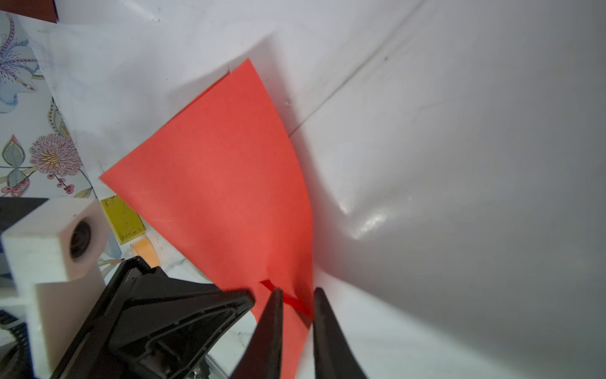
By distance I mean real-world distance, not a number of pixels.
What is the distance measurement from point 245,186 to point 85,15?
0.744 ft

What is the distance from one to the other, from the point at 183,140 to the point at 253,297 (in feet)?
0.367

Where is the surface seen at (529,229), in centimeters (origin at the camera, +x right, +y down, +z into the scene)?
(6.1, 1.2, 5.5)

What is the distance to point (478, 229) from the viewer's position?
6.1 cm

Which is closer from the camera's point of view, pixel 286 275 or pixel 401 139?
pixel 401 139

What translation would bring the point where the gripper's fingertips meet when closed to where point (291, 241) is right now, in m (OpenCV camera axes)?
(-0.001, -0.021, 0.014)

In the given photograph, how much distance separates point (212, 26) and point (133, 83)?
0.117 meters

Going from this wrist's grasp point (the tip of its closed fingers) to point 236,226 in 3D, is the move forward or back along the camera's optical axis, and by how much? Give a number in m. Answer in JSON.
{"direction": "forward", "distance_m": 0.025}

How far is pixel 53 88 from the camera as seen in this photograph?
0.396 metres

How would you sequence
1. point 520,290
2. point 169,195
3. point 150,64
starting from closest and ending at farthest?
1. point 520,290
2. point 169,195
3. point 150,64

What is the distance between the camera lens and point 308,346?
0.139 m

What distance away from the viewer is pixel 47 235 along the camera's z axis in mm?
92

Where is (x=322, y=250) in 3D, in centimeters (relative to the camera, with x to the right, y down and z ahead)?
(1.3, 3.2, 10.3)

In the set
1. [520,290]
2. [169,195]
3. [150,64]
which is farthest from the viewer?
[150,64]

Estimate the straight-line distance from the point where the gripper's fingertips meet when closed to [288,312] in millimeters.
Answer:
40

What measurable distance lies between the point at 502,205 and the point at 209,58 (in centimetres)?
12.5

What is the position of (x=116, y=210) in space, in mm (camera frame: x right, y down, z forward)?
(-246, 41, 291)

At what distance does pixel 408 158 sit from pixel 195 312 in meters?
0.150

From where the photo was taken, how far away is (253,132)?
0.093m

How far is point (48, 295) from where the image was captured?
0.103m

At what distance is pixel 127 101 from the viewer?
0.614 ft

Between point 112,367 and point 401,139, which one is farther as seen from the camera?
point 112,367

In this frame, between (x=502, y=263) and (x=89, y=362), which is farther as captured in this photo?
(x=89, y=362)

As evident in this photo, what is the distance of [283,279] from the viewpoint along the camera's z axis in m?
0.125

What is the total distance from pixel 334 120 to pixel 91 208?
134 millimetres

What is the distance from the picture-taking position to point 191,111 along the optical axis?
0.094 metres

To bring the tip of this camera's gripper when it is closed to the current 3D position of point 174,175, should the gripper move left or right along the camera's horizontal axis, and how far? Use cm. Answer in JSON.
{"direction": "left", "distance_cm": 6.0}
